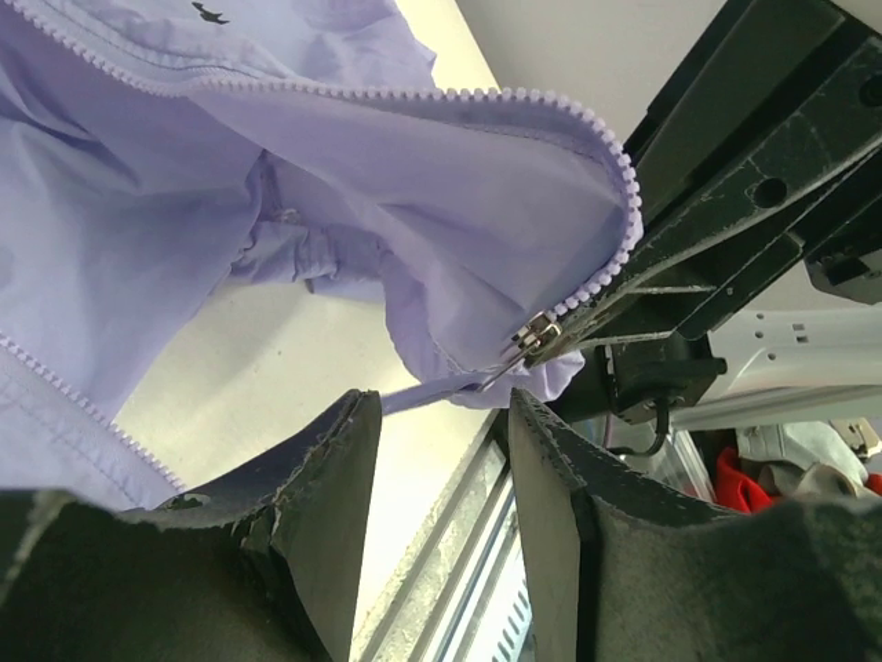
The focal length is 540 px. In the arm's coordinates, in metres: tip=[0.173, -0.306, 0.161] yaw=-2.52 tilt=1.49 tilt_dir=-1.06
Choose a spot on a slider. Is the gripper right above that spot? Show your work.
Slider: pixel (535, 335)
Going straight down, the gripper lands at: (202, 485)
Offset right in the picture ≈ 0.010 m
Offset up in the picture ≈ 0.016 m
Picture right, in the arm's axes = (cos(yaw), sin(yaw)) = (cos(-2.52), sin(-2.52)) = (-0.813, -0.582)
Picture up, in the arm's axes = (-sin(yaw), cos(yaw)) = (0.582, -0.813)
Move = offset right × picture right + offset up × picture up = 0.010 × (-0.813, -0.582) + 0.016 × (0.582, -0.813) = (0.001, -0.019) m
Goal = tip + move = (0.173, -0.306) + (0.001, -0.019) = (0.174, -0.325) m
Distance to move = √(0.001² + (-0.019)²) = 0.019 m
Lined up (within 0.02 m)? 0.019 < 0.02, so yes
